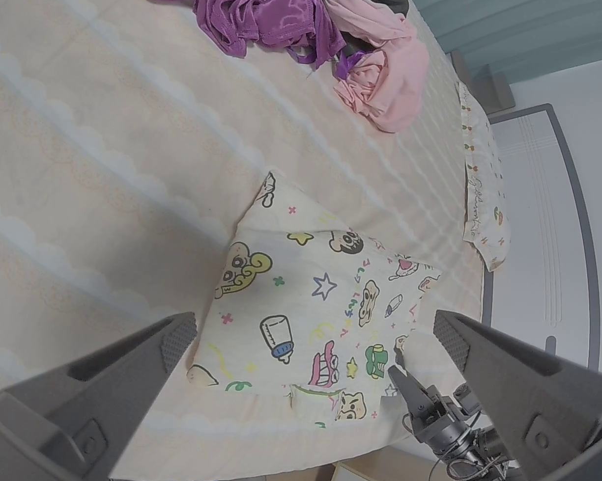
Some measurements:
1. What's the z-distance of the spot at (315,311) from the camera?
8.2 inches from the camera.
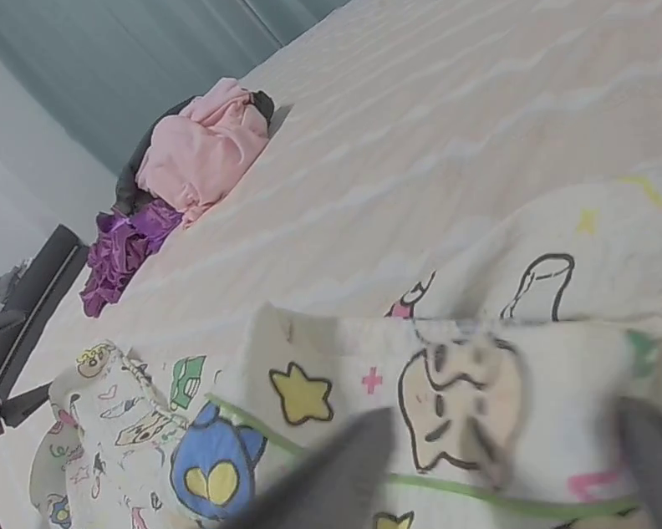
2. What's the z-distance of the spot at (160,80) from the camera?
80.9 inches from the camera.
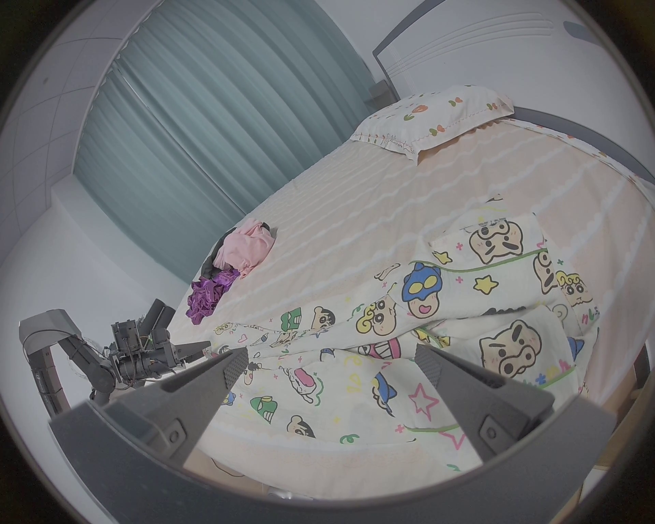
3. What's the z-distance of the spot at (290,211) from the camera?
27.0 inches from the camera.
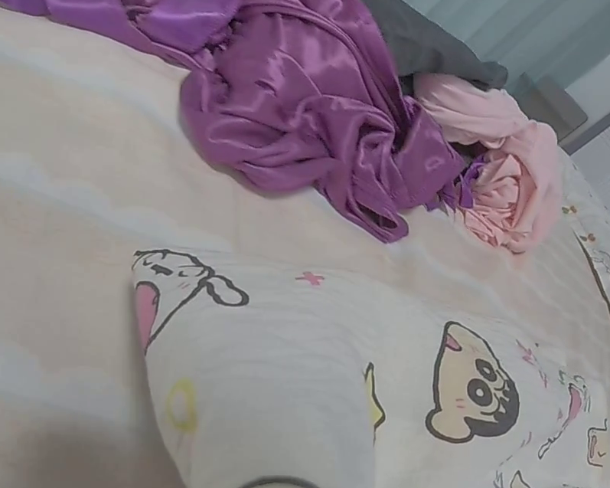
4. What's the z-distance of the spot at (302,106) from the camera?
9.3 inches from the camera.
